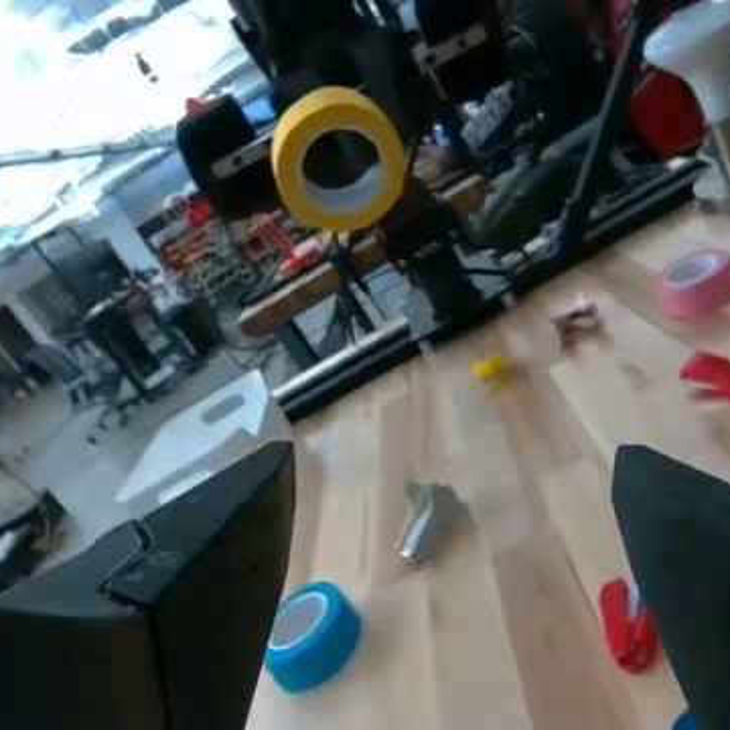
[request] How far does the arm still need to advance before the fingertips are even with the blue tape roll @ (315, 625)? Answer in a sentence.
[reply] Along the gripper's pointing direction, the blue tape roll @ (315, 625) lies ahead of the fingertips by 21.2 centimetres.
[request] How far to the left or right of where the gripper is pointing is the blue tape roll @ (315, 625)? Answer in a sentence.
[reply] Seen from the wrist camera, the blue tape roll @ (315, 625) is offset from the fingertips by 6.5 centimetres left.
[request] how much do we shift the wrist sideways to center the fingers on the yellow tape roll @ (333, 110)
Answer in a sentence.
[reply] The TCP must translate sideways to align with the yellow tape roll @ (333, 110), by 4.4 centimetres left.
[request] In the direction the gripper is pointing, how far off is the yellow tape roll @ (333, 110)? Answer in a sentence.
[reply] The yellow tape roll @ (333, 110) lies ahead of the gripper tips, along the gripper axis, by 21.5 centimetres.
